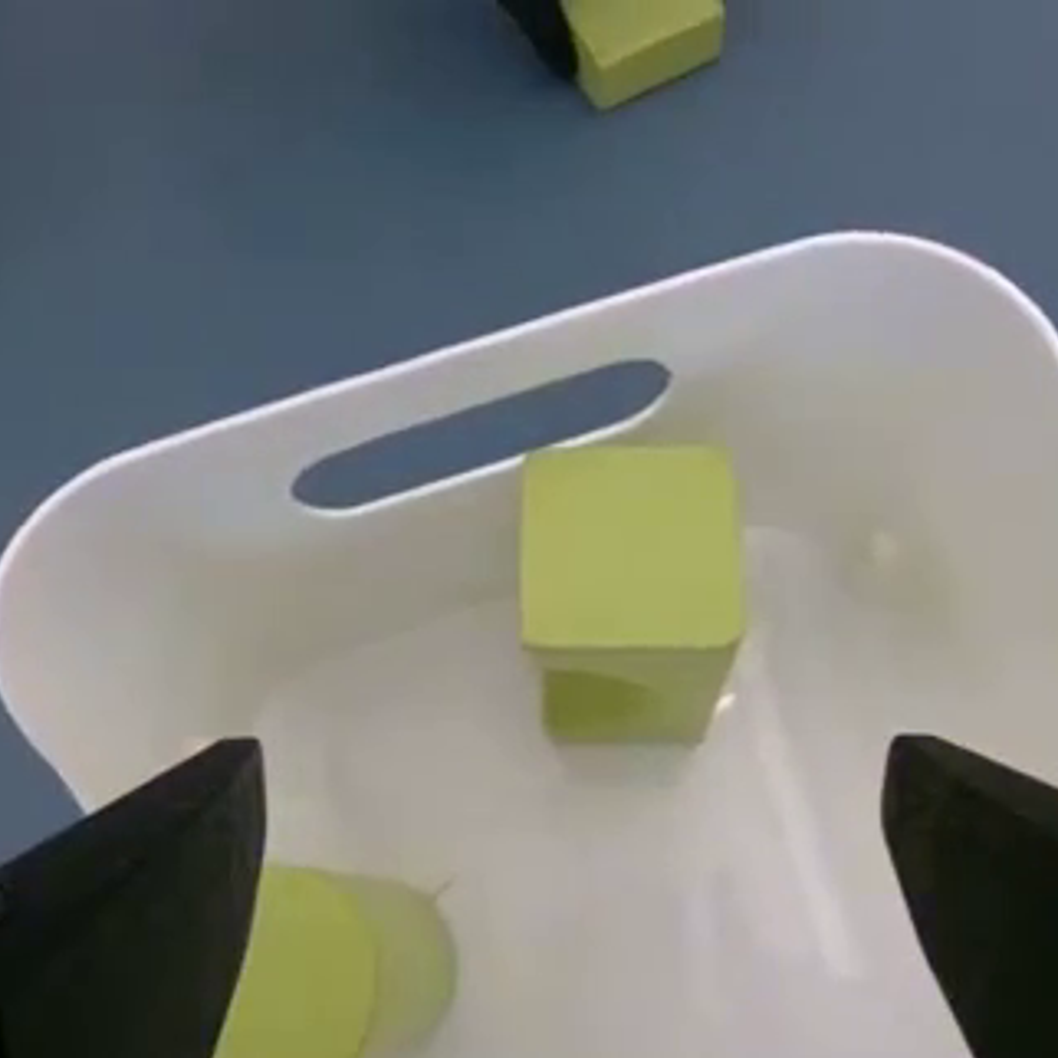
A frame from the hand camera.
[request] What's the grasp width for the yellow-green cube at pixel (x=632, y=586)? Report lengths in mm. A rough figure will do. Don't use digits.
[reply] twenty-nine millimetres
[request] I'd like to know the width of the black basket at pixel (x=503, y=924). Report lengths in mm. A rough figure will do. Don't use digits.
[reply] not in the image
